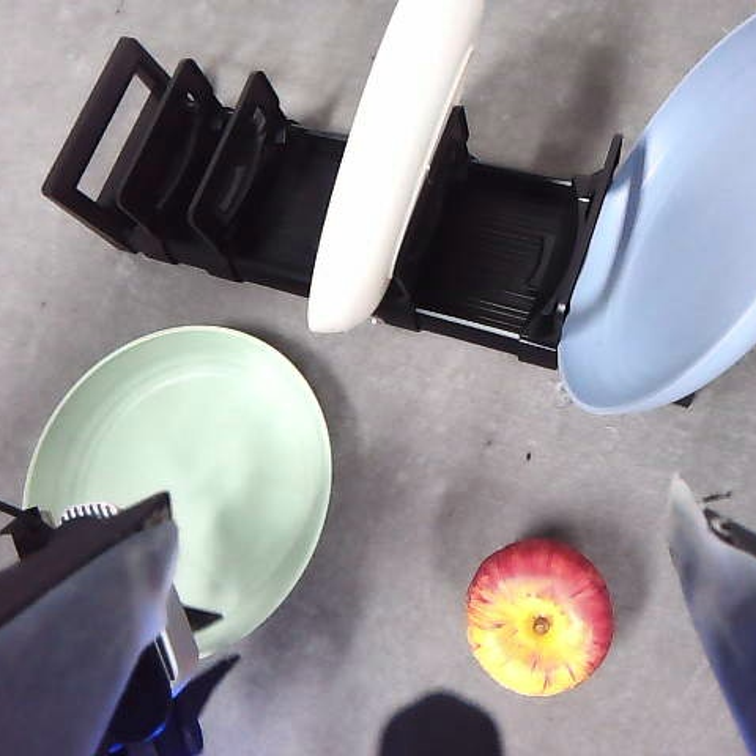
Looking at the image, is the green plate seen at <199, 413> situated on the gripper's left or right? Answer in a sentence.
The lateral correction needed for the green plate seen at <199, 413> is to the left.
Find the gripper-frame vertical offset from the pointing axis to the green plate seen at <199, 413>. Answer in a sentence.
For the arm to point straight at the green plate seen at <199, 413>, its up/down shift in the gripper's own frame is 11.3 cm down.
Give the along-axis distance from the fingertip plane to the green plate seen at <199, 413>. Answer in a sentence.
Ignoring sideways offset, the green plate seen at <199, 413> is ahead of the fingertips along the approach axis by 29.6 cm.
